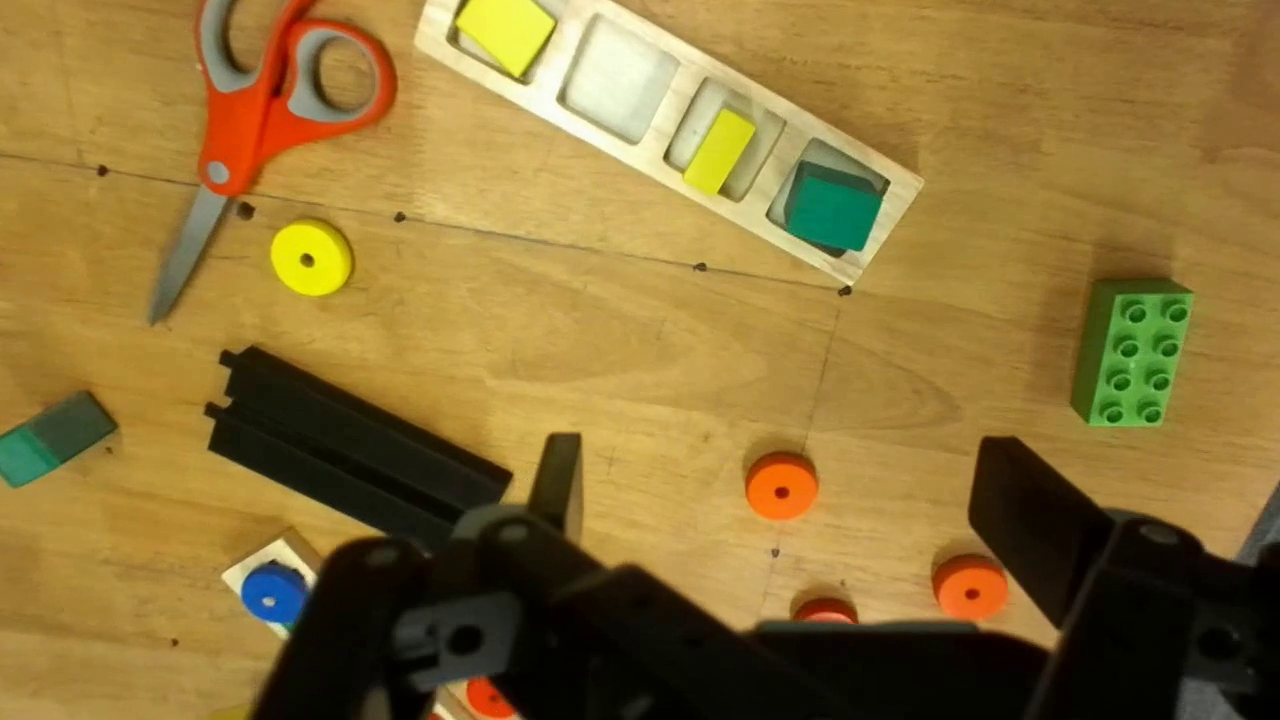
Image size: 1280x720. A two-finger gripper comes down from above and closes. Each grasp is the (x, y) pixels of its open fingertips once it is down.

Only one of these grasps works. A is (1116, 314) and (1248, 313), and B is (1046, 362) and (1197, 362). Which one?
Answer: B

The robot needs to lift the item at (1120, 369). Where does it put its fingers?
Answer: [[1060, 350], [1188, 347]]

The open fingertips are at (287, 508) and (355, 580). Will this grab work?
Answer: No

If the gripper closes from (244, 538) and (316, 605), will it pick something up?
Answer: Yes

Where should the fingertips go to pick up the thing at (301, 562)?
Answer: [[243, 537], [315, 609]]

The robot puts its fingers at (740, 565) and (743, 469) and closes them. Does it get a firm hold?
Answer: No

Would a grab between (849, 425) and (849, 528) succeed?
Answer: No

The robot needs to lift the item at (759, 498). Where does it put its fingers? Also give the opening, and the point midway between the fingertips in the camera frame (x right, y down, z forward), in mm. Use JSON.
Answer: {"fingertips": [[725, 485], [836, 474]], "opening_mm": 57, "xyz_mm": [71, 60, 381]}

